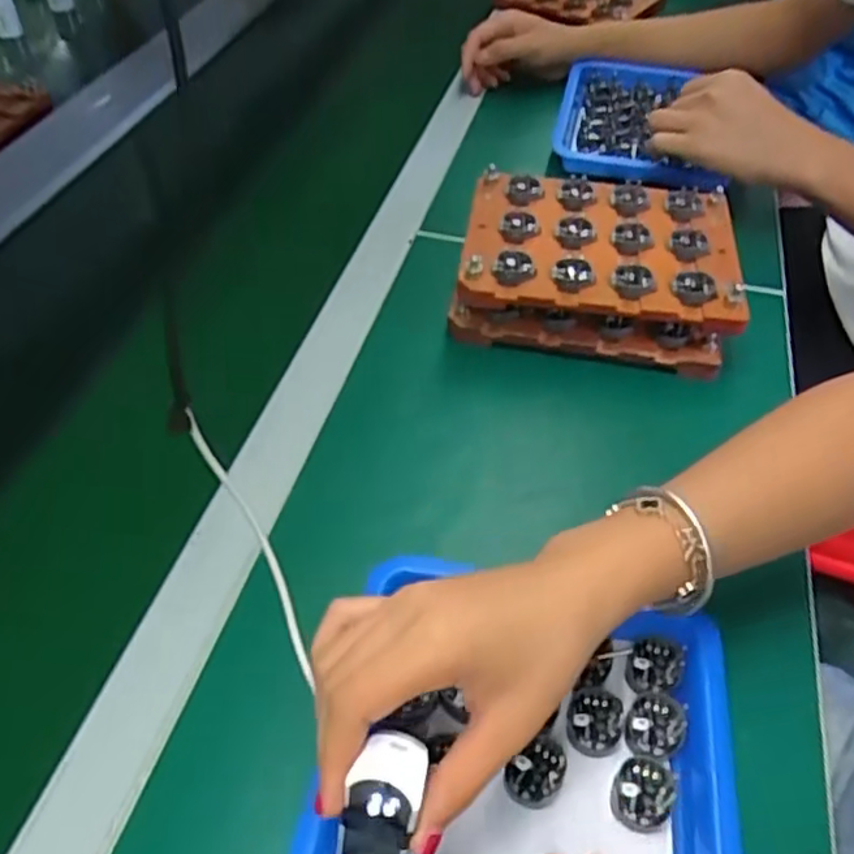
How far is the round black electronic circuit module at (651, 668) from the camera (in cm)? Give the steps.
Edges: (625, 665), (685, 665)
True size ≈ 2.9 cm
Apparent size = 685 − 625 = 60 px
Focal length ≈ 770 px
Depth = focal length × true size / apparent size = 770 × 2.9 / 60 = 37.2 cm
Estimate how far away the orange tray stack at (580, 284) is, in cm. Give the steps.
Edges: (458, 263), (749, 307)
True size ≈ 21.6 cm
Apparent size = √((749 − 458)² + (307 − 263)²) = 294 px
Depth = focal length × true size / apparent size = 770 × 21.6 / 294 = 56.6 cm
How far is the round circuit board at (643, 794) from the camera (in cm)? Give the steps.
Edges: (642, 756), (642, 832)
True size ≈ 3.3 cm
Apparent size = 832 − 756 = 76 px
Depth = focal length × true size / apparent size = 770 × 3.3 / 76 = 33.4 cm
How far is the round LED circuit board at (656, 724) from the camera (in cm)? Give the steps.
Edges: (656, 692), (656, 757)
True size ≈ 3.0 cm
Apparent size = 757 − 692 = 65 px
Depth = focal length × true size / apparent size = 770 × 3.0 / 65 = 35.5 cm
